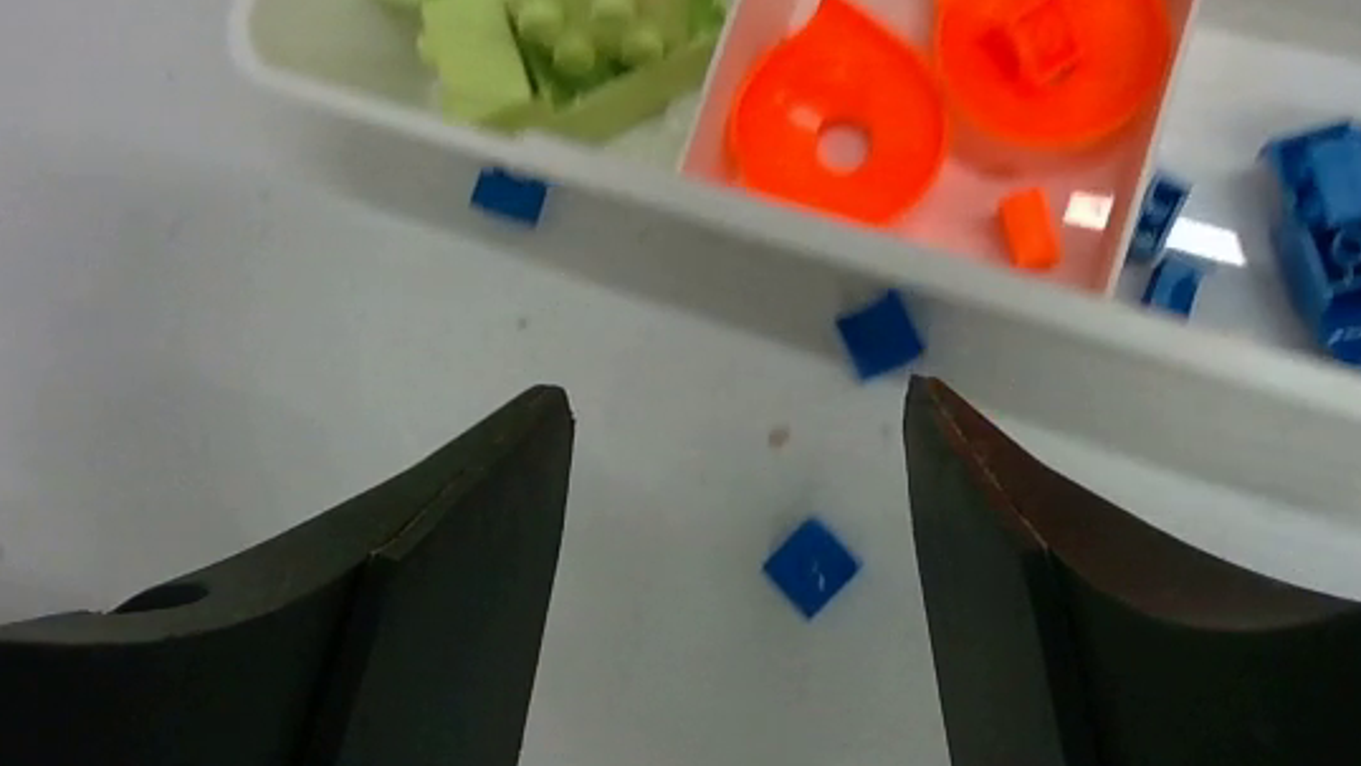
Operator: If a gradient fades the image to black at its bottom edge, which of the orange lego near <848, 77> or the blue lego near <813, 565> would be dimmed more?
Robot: the blue lego
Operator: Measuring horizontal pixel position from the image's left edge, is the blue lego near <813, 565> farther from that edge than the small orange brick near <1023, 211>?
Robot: no
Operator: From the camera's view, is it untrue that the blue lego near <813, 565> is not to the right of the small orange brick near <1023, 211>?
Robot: no
